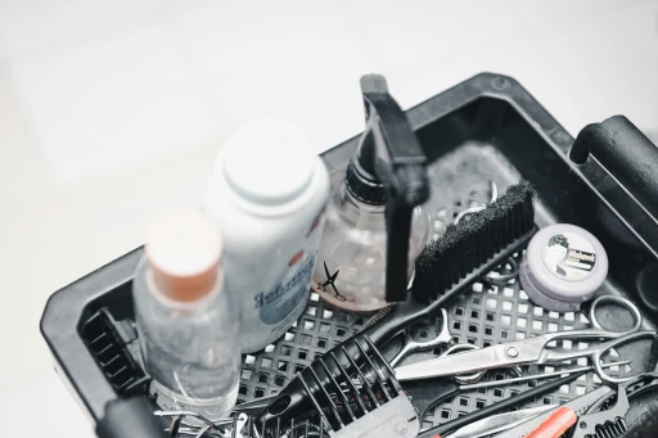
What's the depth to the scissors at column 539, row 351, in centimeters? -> 76.6 centimeters
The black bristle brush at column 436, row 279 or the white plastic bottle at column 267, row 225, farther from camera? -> the black bristle brush
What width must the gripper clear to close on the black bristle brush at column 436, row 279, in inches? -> 1.3 inches
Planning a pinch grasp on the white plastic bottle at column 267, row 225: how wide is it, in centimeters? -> 6.5 centimeters
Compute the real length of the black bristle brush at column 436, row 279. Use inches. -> 8.8 inches
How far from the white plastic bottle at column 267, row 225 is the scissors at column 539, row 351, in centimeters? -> 21.7 centimeters
